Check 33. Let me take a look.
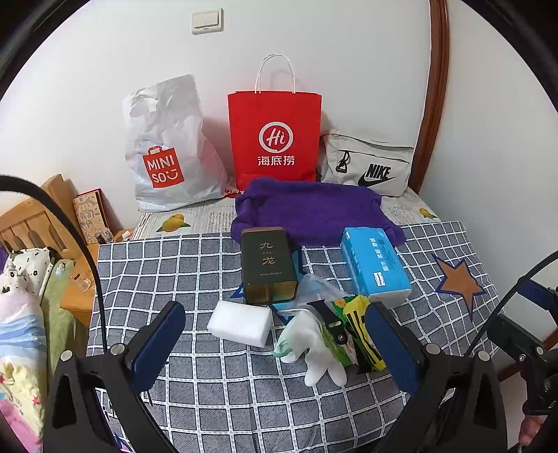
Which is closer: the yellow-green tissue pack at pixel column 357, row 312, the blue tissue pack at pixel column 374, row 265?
the yellow-green tissue pack

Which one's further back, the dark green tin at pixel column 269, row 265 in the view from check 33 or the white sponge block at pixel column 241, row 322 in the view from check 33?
the dark green tin

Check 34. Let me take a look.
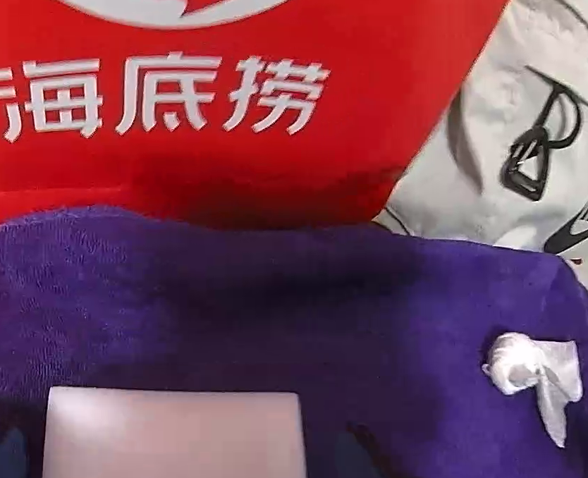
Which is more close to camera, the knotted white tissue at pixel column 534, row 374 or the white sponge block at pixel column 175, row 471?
the white sponge block

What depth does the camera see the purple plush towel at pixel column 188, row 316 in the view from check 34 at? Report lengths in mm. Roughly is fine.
around 158 mm

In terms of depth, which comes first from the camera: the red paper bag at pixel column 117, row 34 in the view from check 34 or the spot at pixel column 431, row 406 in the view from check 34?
the red paper bag at pixel column 117, row 34 in the view from check 34

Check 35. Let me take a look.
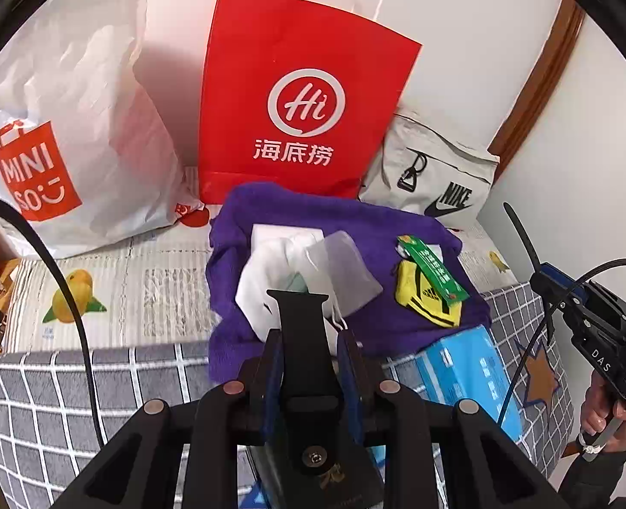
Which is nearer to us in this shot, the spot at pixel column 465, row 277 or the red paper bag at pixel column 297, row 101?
the red paper bag at pixel column 297, row 101

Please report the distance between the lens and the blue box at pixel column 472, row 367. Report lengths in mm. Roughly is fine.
around 221 mm

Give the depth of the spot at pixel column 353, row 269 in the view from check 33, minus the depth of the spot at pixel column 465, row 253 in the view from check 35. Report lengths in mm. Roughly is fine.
-90 mm

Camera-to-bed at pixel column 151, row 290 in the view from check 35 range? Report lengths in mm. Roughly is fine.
around 237 mm

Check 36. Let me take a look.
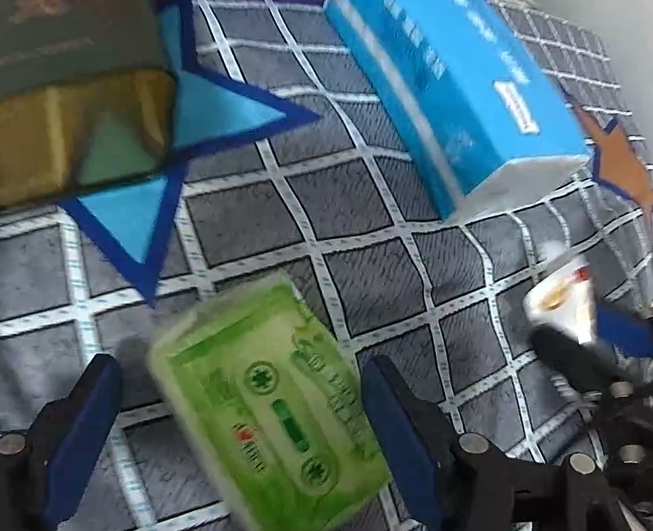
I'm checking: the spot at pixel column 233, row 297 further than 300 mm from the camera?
nope

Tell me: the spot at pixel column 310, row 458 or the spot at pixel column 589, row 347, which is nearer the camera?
the spot at pixel column 310, row 458

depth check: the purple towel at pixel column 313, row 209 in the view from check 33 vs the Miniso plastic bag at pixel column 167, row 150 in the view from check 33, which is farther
the purple towel

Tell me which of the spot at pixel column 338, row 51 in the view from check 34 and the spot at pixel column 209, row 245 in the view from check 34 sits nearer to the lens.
the spot at pixel column 338, row 51 in the view from check 34

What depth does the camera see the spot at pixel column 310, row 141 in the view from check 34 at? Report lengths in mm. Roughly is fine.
around 152 mm

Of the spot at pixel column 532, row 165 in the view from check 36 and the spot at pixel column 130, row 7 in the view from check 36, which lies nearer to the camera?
the spot at pixel column 130, row 7 in the view from check 36

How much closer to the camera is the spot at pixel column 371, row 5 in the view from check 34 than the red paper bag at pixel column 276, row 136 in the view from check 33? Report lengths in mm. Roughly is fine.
383 mm

